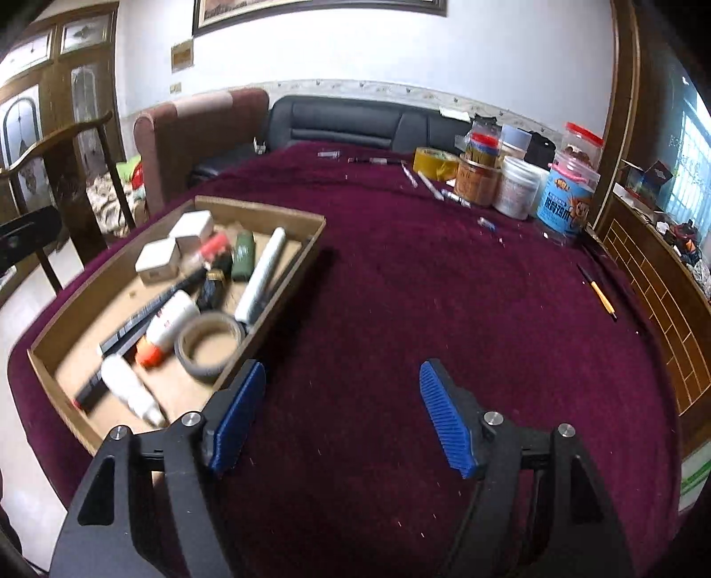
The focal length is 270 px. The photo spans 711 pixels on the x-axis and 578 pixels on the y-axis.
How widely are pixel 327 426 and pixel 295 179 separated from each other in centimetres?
43.8

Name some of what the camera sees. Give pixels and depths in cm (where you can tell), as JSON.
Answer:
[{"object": "yellow pencil", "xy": [599, 292]}, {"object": "maroon tablecloth", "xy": [422, 285], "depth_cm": 28.6}, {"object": "yellow tape roll", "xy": [433, 162], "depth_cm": 53.2}]

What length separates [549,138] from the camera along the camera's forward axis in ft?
3.757

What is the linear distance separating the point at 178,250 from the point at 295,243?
144 mm

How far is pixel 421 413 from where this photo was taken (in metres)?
0.182

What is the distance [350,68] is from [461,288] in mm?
1754

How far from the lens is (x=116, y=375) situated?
147mm

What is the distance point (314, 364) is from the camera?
0.209 meters

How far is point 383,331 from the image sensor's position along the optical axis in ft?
0.777

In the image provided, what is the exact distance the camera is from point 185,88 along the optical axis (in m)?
1.603

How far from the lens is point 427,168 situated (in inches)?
21.51

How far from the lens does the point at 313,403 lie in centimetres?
18.4

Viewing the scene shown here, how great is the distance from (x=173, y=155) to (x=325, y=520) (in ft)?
4.959

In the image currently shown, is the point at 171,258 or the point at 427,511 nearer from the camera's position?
the point at 427,511

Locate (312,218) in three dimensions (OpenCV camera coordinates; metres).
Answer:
(-0.032, -0.083, 0.301)

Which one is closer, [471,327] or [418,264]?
[471,327]

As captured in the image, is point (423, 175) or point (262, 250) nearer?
point (262, 250)

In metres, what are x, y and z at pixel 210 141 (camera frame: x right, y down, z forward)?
(-0.738, -0.853, 1.250)
